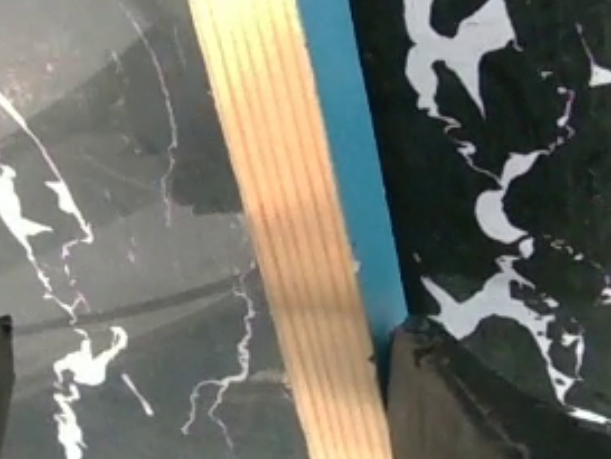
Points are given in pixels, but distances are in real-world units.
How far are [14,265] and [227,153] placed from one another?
0.056 metres

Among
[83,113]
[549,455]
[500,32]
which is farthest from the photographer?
[83,113]

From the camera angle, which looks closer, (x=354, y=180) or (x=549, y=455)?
(x=549, y=455)

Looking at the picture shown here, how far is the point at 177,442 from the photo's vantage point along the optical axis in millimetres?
206

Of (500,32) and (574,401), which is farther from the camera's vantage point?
(574,401)

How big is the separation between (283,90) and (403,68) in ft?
0.067

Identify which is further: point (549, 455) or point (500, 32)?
point (500, 32)

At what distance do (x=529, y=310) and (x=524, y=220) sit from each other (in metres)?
0.018

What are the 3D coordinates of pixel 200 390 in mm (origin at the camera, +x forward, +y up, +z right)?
(196, -33, -22)

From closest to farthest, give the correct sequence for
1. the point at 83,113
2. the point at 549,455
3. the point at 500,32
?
the point at 549,455 < the point at 500,32 < the point at 83,113

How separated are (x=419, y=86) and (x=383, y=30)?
0.010m

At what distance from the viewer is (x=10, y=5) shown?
16.1cm

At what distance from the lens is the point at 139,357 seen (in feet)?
0.643

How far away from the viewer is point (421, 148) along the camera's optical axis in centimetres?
15.6

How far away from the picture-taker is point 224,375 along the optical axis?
0.630 ft

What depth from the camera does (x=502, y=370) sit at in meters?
0.175

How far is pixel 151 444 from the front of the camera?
20.9 cm

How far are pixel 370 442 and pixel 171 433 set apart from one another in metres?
0.053

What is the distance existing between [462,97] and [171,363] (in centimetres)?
8.3

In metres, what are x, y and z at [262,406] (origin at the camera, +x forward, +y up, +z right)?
(0.194, -0.035, -0.009)

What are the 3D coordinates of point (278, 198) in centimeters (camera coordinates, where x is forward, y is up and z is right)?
(15.2, 0.5, -0.4)

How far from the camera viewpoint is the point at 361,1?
0.479ft

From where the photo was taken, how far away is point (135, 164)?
6.75 inches
